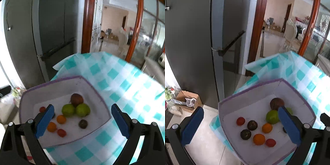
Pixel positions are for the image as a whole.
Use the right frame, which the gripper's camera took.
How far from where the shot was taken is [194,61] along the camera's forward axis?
0.540 metres

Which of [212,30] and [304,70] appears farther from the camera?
[304,70]

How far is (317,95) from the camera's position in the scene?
46.9cm

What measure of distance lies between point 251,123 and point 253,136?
5.7cm

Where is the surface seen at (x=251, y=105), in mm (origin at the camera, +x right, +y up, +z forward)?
(18, -100, 396)

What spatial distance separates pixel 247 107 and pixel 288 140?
0.775ft

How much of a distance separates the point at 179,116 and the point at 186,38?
98.4cm

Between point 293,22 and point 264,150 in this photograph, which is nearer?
point 264,150

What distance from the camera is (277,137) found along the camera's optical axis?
0.302m

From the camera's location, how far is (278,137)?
0.301 m

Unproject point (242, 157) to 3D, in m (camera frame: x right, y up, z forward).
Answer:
(-0.012, -0.262, 0.237)

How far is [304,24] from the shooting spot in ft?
10.110

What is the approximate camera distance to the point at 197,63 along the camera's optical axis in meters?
0.550

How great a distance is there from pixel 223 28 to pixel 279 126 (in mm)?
518

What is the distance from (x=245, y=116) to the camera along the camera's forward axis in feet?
1.165

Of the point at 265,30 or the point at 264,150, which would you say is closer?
the point at 264,150

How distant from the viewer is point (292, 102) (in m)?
0.371
